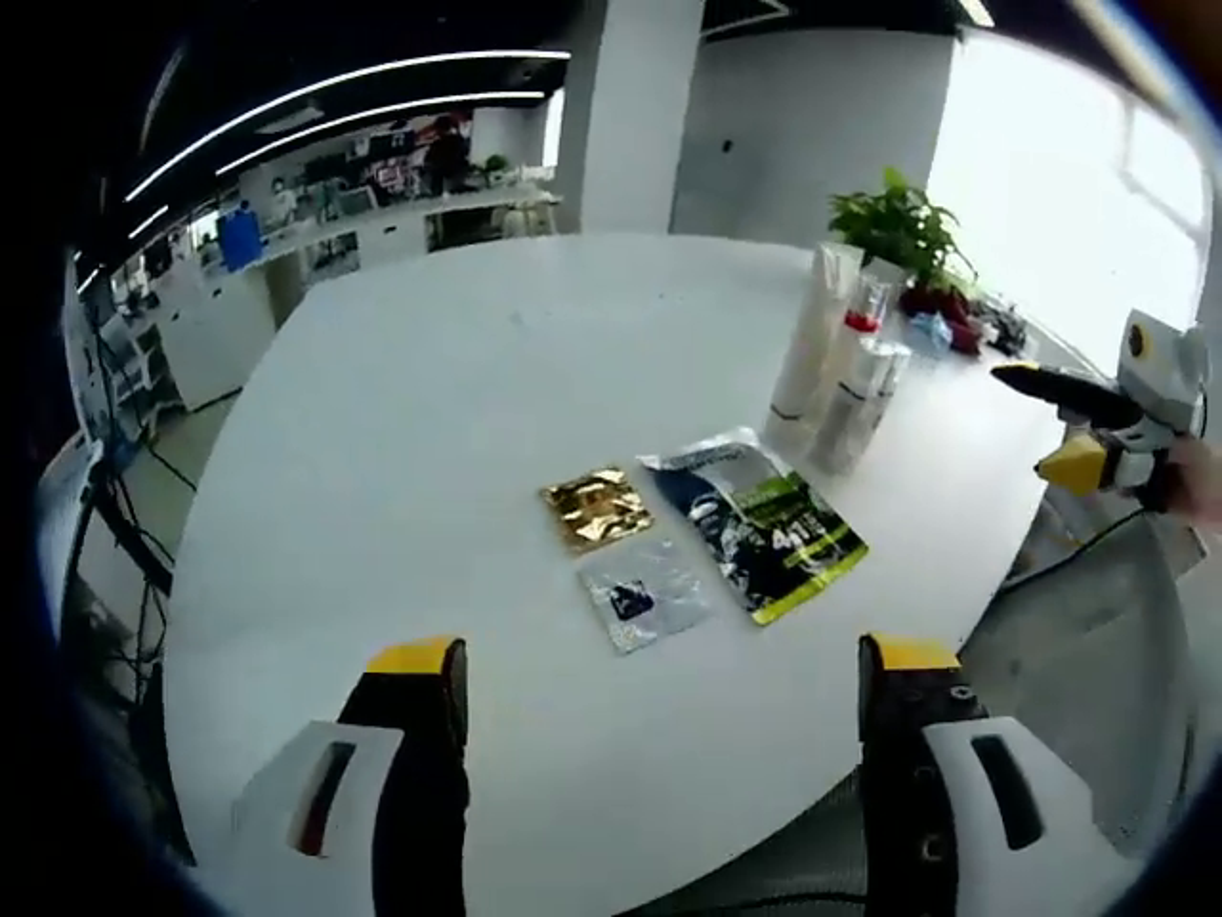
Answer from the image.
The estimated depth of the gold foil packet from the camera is 0.28 m.
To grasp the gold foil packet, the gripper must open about 0.06 m.
